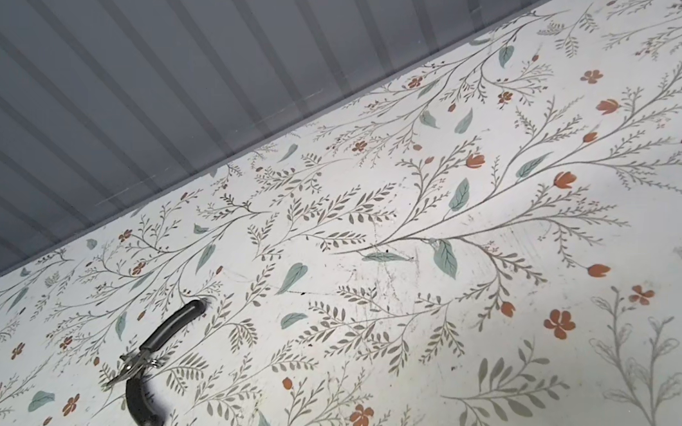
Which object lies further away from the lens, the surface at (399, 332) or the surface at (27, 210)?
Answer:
The surface at (27, 210)
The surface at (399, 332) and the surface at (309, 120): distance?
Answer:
About 0.327 m
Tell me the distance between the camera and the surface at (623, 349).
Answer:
About 0.204 m
